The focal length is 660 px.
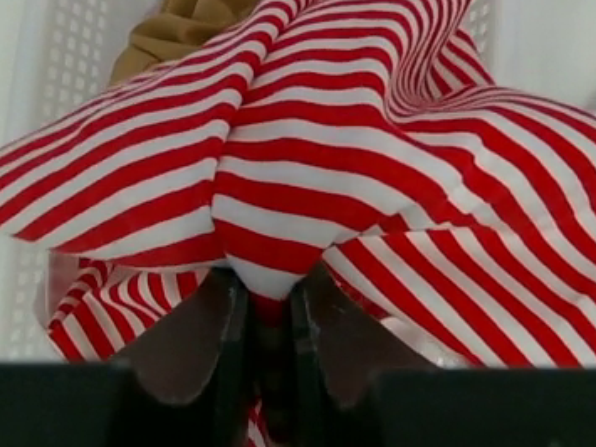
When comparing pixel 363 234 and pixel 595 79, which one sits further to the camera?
pixel 595 79

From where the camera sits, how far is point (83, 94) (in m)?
0.387

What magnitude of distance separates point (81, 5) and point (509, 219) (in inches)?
12.91

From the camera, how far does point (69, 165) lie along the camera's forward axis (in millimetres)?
126

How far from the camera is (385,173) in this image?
0.376ft

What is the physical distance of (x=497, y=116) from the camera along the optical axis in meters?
0.129

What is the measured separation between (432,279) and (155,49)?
27.6 cm

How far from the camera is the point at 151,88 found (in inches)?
5.30

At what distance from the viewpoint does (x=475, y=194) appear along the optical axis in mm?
121

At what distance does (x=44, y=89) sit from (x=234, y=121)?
272 millimetres

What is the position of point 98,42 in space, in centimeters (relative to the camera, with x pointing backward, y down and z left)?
(-39.5, -11.2, 12.4)

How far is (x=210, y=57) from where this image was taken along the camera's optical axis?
134 millimetres

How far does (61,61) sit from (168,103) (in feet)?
0.887

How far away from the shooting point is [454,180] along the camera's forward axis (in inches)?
4.68

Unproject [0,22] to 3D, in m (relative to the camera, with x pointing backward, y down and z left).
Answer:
(-0.445, -0.142, 0.210)

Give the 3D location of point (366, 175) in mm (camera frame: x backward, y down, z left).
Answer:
(-114, -8, -12)

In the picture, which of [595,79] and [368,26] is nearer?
[368,26]

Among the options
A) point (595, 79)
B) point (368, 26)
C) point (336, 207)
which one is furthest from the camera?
point (595, 79)

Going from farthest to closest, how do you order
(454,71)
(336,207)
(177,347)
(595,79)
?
(595,79) → (454,71) → (336,207) → (177,347)

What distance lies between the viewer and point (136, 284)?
0.134m

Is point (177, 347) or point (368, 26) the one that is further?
point (368, 26)

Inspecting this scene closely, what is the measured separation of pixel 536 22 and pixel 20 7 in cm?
36.2

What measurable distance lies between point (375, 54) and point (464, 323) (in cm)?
5.5
